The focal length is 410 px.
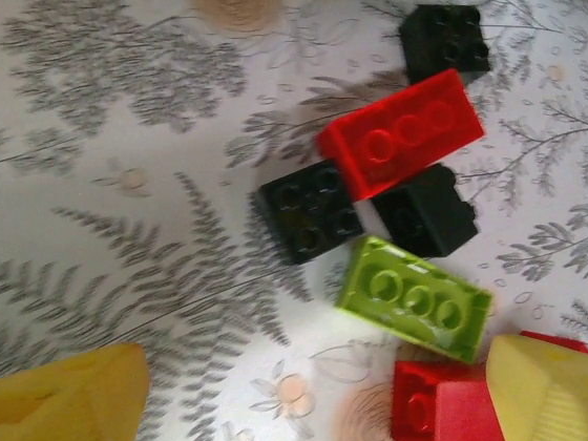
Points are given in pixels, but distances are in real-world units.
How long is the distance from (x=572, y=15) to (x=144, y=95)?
0.775 feet

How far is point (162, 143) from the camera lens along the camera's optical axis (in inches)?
6.17

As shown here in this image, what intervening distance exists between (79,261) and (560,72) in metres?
0.251

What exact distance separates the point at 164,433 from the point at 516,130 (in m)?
0.208

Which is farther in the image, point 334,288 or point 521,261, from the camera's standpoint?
point 521,261

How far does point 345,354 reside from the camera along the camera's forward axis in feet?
0.548

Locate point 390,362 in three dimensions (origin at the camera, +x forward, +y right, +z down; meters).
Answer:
(0.172, 0.040, 0.060)

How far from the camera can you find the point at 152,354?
14.8 centimetres

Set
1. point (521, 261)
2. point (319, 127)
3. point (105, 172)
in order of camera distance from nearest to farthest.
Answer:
point (105, 172) < point (319, 127) < point (521, 261)

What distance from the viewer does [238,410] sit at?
15.4 cm

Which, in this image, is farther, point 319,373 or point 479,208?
point 479,208

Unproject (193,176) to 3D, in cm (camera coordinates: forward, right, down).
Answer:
(15.9, -3.8, -1.7)

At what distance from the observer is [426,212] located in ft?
0.486

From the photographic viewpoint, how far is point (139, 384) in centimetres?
9.4

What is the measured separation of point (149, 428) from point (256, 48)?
15.1cm

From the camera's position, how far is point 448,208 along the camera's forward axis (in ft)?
0.495

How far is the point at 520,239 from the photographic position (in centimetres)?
19.6

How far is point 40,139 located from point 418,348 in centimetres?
16.9

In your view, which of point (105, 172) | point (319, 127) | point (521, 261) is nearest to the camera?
point (105, 172)

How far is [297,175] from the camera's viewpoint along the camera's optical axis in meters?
0.148

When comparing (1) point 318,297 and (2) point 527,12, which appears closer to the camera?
(1) point 318,297

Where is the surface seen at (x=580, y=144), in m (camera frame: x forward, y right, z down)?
(0.213, 0.155, -0.041)

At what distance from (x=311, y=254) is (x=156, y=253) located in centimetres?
5.7
